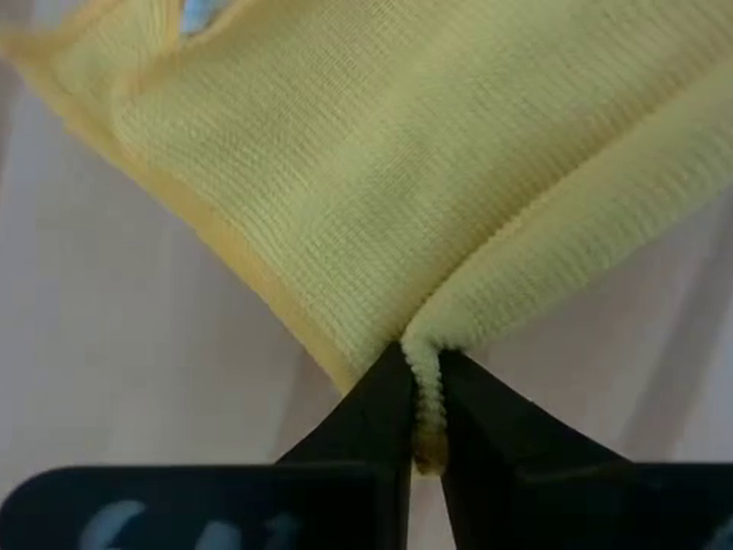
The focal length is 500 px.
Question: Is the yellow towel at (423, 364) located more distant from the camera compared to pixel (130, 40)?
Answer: no

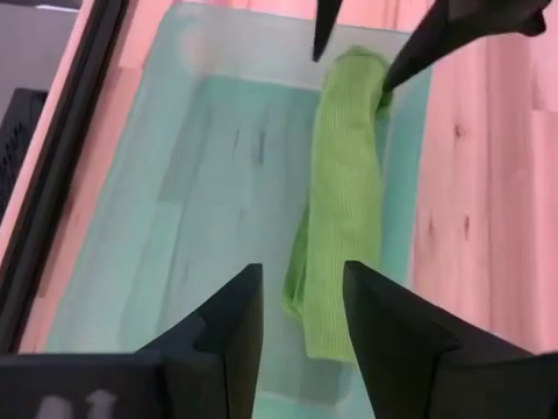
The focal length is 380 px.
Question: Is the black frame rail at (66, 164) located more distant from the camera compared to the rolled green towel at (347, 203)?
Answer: yes

